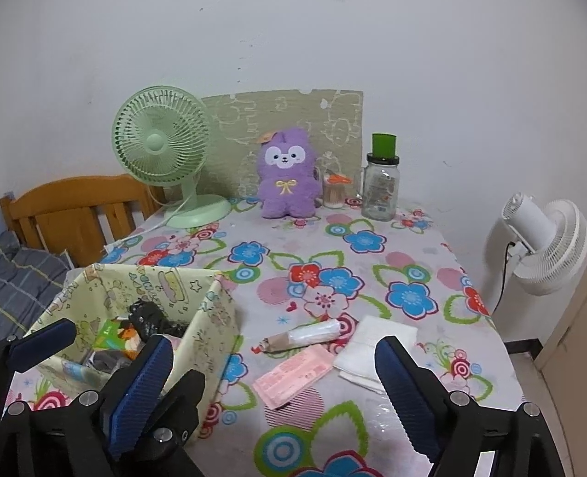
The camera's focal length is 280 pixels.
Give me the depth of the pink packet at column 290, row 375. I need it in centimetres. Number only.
28
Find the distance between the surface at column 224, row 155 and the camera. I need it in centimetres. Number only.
74
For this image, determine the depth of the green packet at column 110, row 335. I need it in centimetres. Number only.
28
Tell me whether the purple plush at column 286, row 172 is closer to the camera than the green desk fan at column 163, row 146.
no
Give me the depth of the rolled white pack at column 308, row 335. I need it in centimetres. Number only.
31
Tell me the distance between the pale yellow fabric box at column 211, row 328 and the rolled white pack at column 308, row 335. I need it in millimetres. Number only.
115
